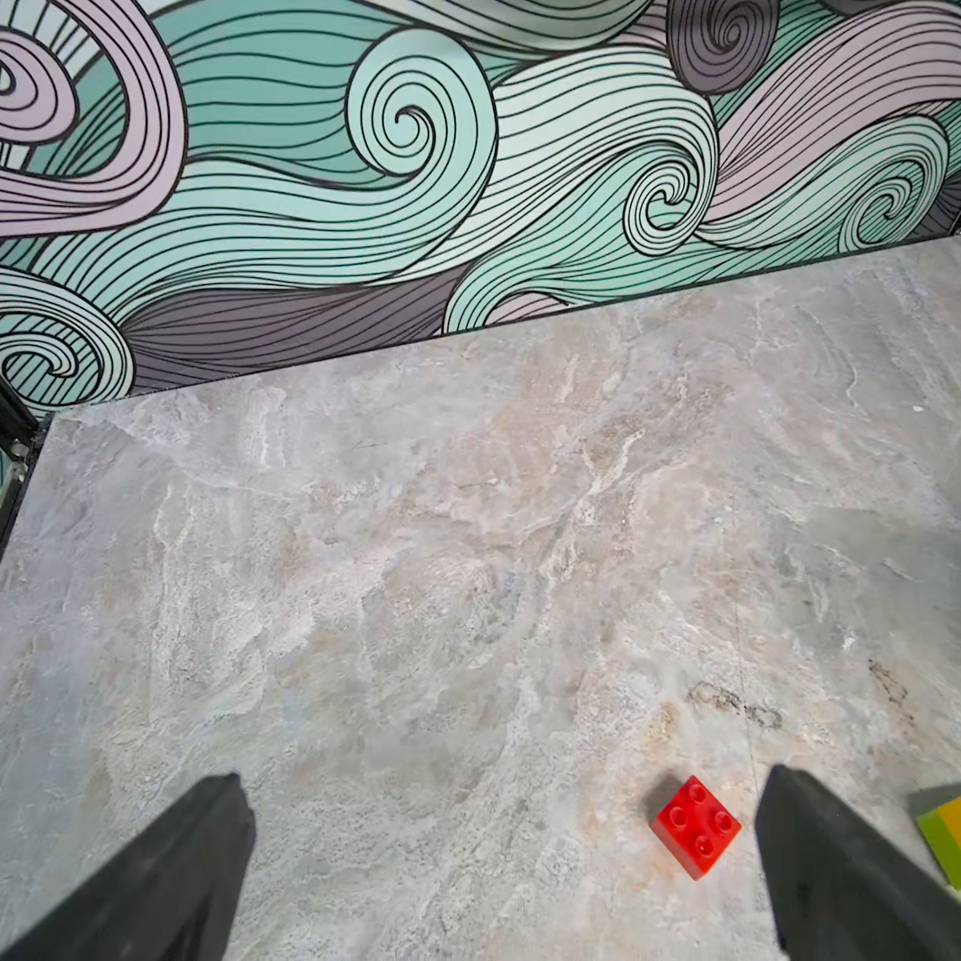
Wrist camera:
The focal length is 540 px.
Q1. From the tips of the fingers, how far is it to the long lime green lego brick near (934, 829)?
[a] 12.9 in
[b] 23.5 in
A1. [a] 12.9 in

